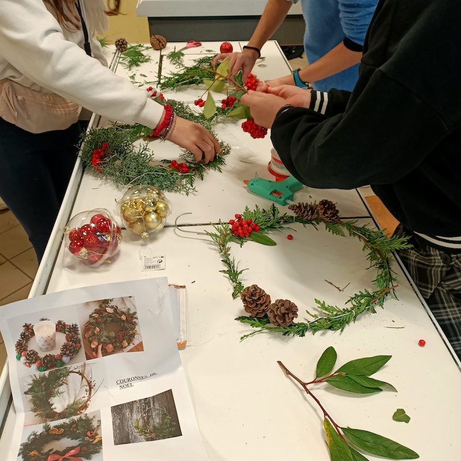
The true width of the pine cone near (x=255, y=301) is 4.7 cm.
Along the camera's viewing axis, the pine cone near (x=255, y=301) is 98.5 cm out.
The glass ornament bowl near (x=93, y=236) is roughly 10.6 cm across.
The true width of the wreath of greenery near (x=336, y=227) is 34.0 cm.
